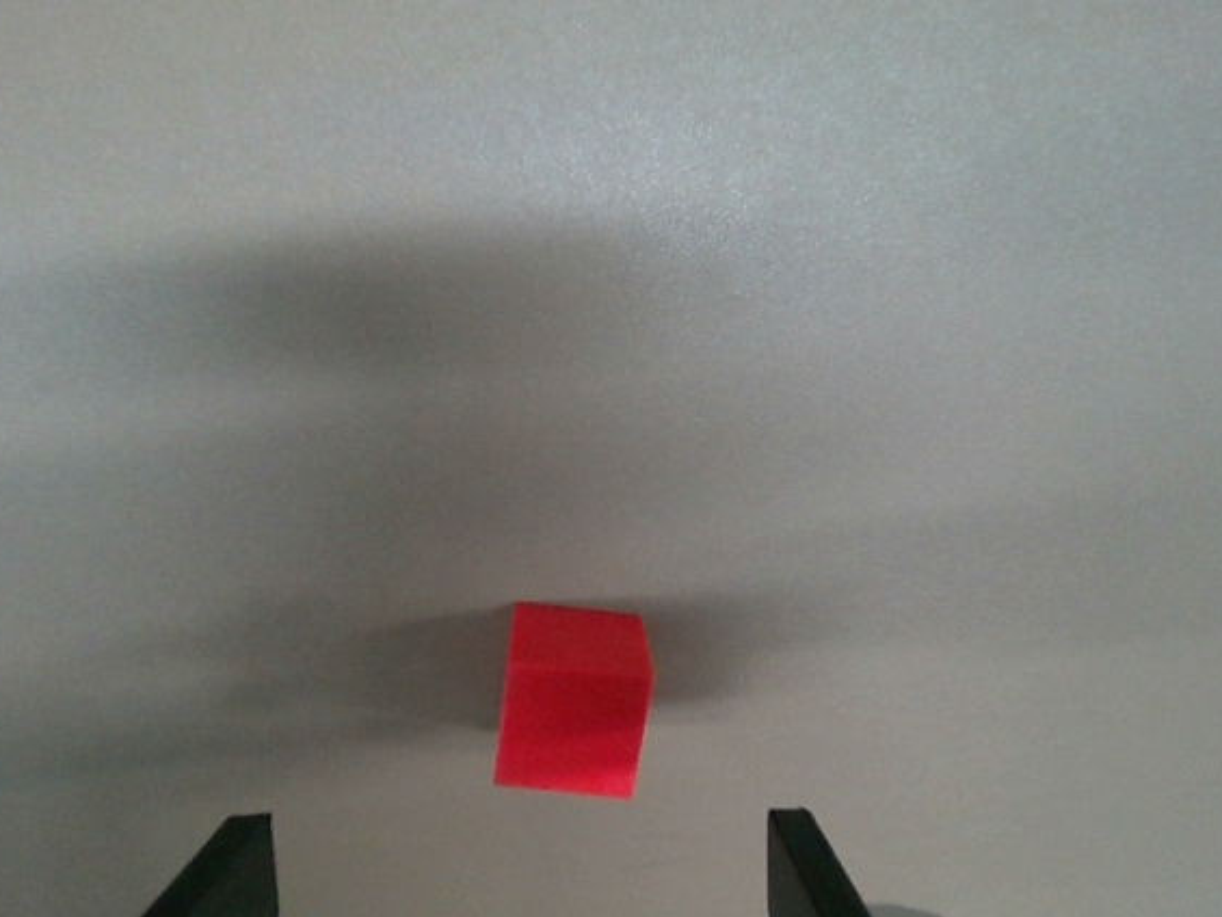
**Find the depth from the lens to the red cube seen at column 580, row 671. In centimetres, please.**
The red cube seen at column 580, row 671 appears at a camera distance of 19.9 centimetres.

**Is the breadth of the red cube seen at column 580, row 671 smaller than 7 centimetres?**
Yes.

